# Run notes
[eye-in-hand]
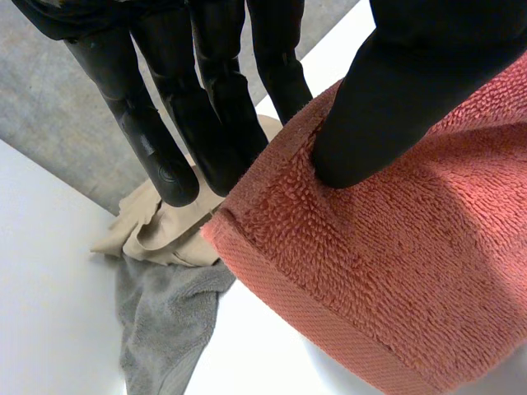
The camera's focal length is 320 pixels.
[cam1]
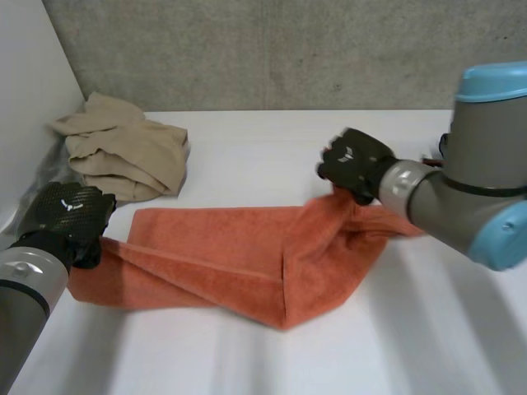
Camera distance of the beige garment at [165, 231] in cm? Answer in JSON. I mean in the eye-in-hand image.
{"answer_cm": 39.4}
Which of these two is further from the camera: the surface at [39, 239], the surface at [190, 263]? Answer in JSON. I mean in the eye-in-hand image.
{"answer": "surface at [39, 239]"}
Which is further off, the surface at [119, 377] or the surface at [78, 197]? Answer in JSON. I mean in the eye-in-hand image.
{"answer": "surface at [78, 197]"}
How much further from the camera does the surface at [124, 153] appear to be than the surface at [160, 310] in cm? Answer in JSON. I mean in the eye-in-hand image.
{"answer_cm": 33.0}
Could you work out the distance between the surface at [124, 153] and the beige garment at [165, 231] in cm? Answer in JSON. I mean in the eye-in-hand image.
{"answer_cm": 40.6}
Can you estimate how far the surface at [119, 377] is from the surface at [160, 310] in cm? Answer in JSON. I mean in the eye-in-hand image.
{"answer_cm": 12.2}
